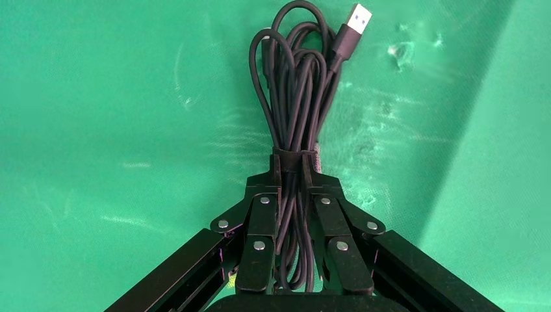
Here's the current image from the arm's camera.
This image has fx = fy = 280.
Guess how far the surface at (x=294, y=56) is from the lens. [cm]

14.9 centimetres

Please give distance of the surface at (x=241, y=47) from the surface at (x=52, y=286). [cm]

21.7 centimetres

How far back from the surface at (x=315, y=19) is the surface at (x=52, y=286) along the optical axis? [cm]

4.7 centimetres

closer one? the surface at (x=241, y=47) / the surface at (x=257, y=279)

the surface at (x=257, y=279)

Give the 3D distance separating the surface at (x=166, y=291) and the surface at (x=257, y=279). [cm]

2.5 centimetres

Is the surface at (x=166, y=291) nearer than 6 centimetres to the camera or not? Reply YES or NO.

NO

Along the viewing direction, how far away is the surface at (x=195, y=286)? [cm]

8.9 centimetres

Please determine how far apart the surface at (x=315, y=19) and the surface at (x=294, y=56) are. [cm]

2.9 centimetres

